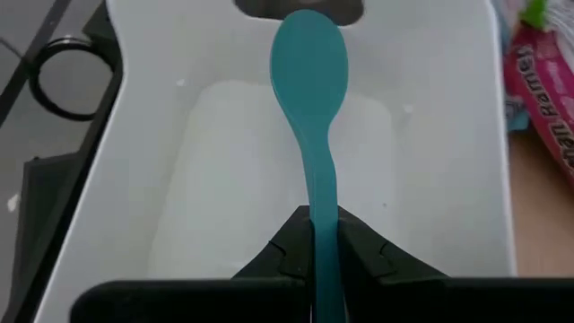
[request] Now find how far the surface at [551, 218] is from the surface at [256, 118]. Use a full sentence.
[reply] distance from the surface at [256, 118] to the surface at [551, 218] is roughly 168 mm
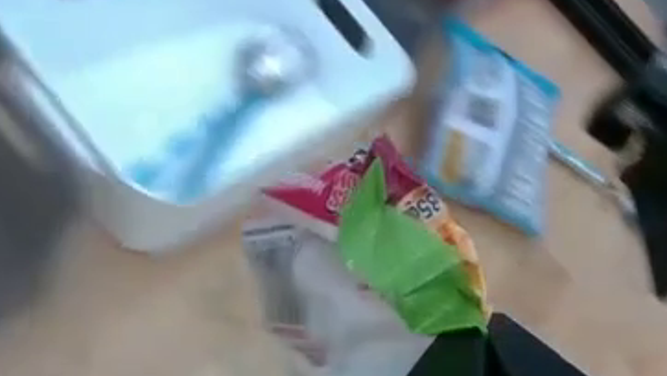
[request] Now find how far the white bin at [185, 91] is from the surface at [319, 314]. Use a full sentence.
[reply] distance from the surface at [319, 314] to the white bin at [185, 91] is roughly 314 mm
